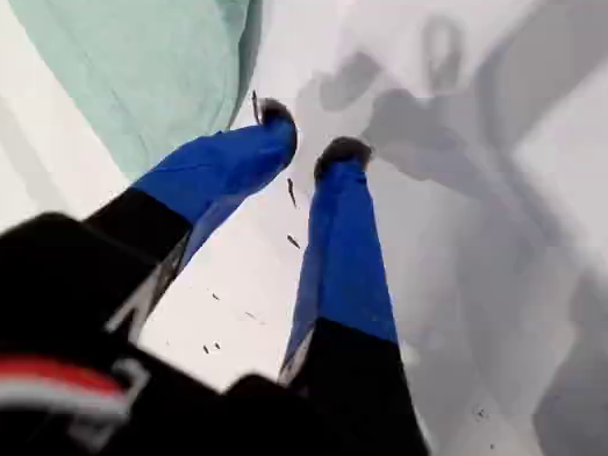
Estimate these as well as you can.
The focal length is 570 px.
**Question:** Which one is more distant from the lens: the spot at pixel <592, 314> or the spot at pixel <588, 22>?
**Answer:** the spot at pixel <592, 314>

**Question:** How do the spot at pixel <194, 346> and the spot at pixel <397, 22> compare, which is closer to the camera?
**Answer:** the spot at pixel <397, 22>

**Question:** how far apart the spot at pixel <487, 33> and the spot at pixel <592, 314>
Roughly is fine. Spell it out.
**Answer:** seventy-three millimetres

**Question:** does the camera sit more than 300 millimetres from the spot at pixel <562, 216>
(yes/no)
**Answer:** no

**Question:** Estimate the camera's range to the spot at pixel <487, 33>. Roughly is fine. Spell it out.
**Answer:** one hundred thirty-four millimetres

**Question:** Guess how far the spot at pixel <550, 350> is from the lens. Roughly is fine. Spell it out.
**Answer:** one hundred fifty millimetres

